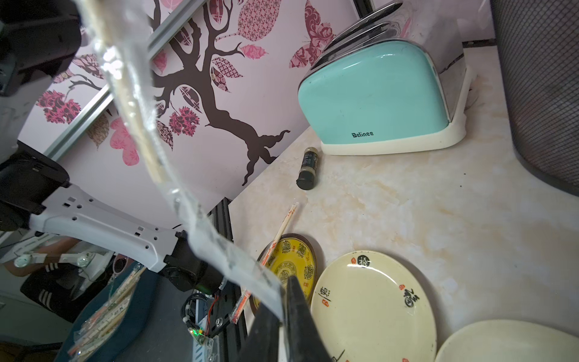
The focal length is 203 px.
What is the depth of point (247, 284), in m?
0.093
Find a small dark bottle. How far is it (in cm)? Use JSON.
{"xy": [308, 167], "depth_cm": 49.2}
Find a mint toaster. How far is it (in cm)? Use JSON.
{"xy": [376, 100], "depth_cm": 33.2}
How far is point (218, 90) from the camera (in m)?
0.611
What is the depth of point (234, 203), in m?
0.682
